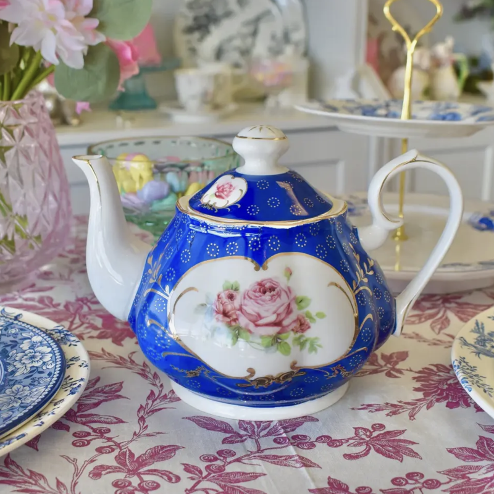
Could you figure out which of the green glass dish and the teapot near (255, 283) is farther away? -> The green glass dish is the more distant one.
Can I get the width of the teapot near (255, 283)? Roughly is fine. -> 21 cm or so.
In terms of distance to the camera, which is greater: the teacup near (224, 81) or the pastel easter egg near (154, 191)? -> The teacup, by depth.
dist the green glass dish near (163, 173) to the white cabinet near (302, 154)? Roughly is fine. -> approx 70 cm
